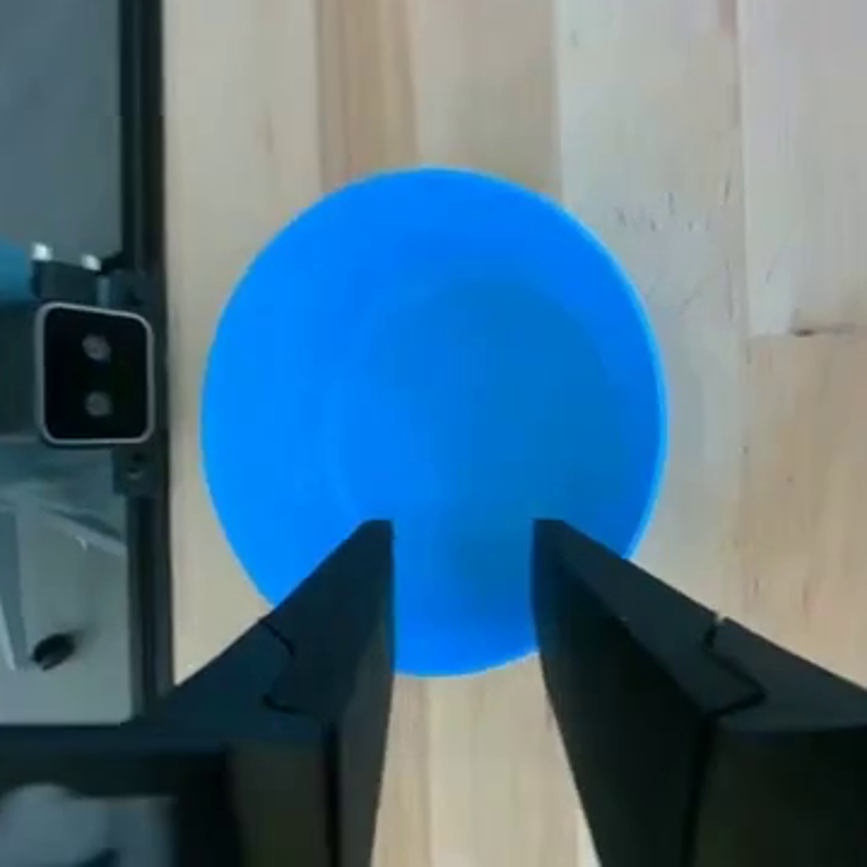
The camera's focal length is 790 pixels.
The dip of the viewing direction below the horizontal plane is 67°.
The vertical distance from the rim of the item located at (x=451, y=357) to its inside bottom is 0.043 m.
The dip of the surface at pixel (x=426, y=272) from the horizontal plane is 59°.
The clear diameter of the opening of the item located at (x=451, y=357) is 0.109 m.
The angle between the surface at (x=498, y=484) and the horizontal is 6°.
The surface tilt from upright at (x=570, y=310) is 35°.
